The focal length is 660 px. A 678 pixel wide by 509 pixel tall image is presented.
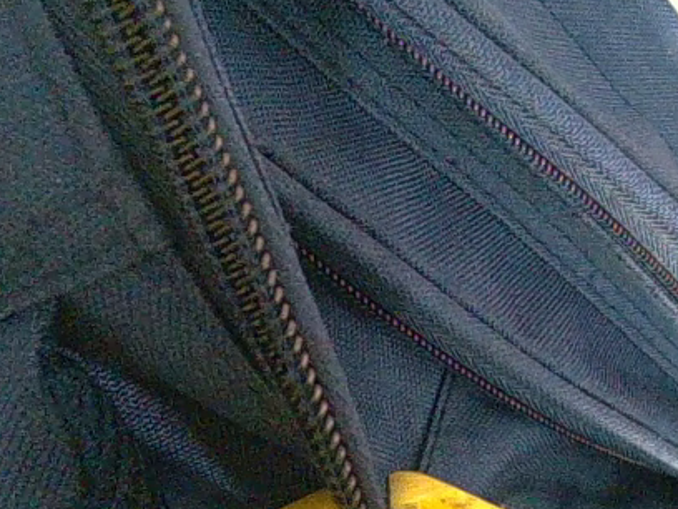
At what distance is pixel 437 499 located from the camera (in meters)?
0.082

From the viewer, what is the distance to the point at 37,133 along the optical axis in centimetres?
7.8

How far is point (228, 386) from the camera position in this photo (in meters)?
0.088

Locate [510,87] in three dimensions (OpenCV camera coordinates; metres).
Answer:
(0.026, -0.025, 0.098)

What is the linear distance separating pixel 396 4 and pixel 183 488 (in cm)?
7.4

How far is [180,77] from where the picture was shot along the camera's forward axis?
0.066 m

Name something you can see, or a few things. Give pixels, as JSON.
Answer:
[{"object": "large navy-blue fabric student bag", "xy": [520, 205]}]

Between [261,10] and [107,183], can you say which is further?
[261,10]

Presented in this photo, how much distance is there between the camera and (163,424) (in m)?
0.092

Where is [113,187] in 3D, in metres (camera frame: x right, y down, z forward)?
(-0.026, -0.008, 0.079)

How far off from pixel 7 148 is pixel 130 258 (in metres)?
0.019

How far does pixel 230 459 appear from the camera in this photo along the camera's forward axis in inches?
3.73

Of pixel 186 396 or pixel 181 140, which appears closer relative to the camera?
pixel 181 140

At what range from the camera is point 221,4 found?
0.098 m

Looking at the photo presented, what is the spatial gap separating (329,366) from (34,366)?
0.039m

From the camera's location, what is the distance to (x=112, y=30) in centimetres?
6.4

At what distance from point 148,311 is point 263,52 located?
43 millimetres
